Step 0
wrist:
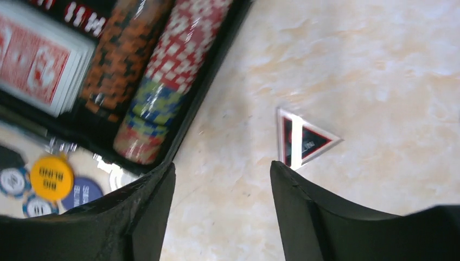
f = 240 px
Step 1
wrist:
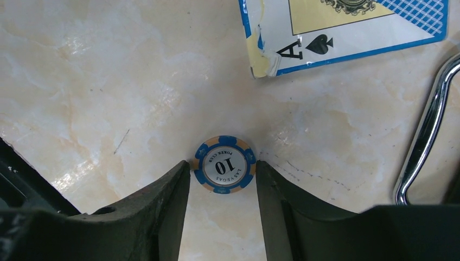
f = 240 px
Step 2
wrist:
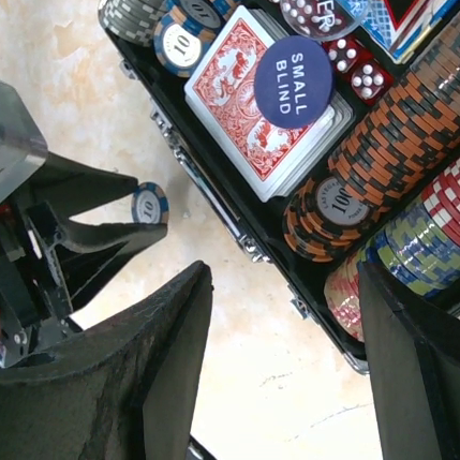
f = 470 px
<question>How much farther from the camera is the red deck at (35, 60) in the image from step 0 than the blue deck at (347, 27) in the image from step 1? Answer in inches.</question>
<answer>4 inches</answer>
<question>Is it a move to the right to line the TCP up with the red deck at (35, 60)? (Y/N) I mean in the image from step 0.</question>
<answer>N</answer>
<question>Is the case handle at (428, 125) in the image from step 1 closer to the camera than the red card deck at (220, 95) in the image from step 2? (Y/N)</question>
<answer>Y</answer>
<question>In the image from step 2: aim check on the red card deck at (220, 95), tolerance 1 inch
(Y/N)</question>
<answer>N</answer>
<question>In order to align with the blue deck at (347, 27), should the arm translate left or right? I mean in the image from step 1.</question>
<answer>right</answer>
